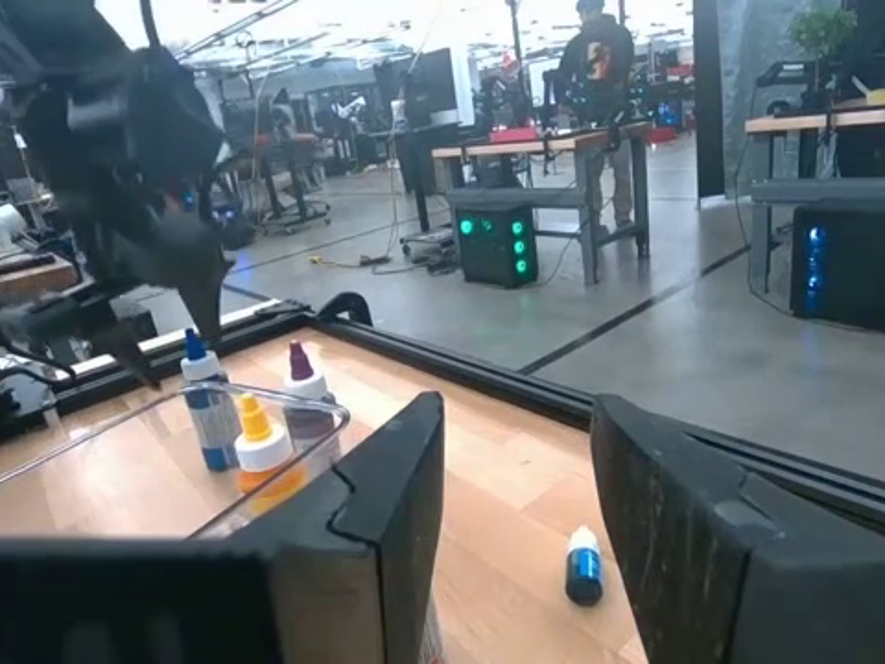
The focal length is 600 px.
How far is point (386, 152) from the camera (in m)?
5.188
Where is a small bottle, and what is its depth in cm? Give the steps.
Pixel: (583, 563)
Endpoints: (584, 526), (584, 605)
Apparent size = 605 - 526 = 79 px
Real size: about 4.4 cm
Distance = focal length * real size / apparent size = 600 * 4.4 / 79 = 33.4 cm
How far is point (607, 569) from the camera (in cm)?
32.1
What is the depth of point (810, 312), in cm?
250.8
